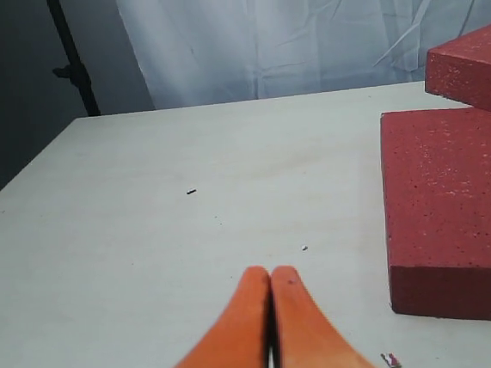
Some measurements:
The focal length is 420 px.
[INFO] the askew brick at (x=459, y=216) left-right offset: right by 14.4 cm
